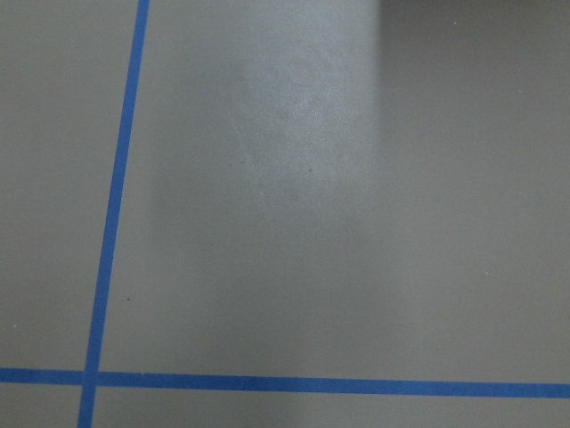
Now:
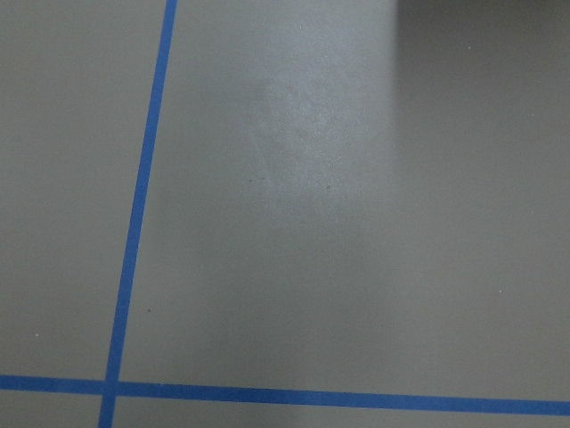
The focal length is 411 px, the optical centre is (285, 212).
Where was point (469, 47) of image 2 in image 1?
[455, 23]
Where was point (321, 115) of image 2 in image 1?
[303, 96]
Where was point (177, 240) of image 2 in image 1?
[156, 227]
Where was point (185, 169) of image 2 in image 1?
[163, 154]
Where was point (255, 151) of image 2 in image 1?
[235, 134]
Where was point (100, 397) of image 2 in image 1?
[79, 387]
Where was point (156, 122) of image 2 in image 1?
[132, 106]
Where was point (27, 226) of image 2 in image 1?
[1, 216]
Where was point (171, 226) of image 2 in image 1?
[149, 212]
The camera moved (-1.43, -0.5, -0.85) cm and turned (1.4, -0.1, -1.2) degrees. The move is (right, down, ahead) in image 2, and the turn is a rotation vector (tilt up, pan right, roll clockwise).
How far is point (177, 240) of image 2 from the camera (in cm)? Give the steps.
In image 1: (156, 227)
Lens distortion: small
Without the rotation = (156, 227) rotated by (-1.4, 0.1, 1.2) degrees = (156, 234)
Disparity in x = 156 - 177 = -21 px
Pixels from centre = 156 - 285 = -129 px
Depth = (focal length * move right - pixels from centre * move ahead) / disparity = (411 * (-1.43) - (-129) * (-0.85)) / (-21) = (-587.73 - 109.65) / (-21) = -697.38 / (-21) = 33.2 cm
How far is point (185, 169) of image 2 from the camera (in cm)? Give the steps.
In image 1: (163, 154)
Lens distortion: small
Without the rotation = (163, 154) rotated by (-1.4, 0.1, 1.2) degrees = (165, 162)
Disparity in x = 165 - 185 = -20 px
Pixels from centre = 165 - 285 = -120 px
Depth = (focal length * move right - pixels from centre * move ahead) / disparity = (411 * (-1.43) - (-120) * (-0.85)) / (-20) = (-587.73 - 102) / (-20) = -689.73 / (-20) = 34.5 cm
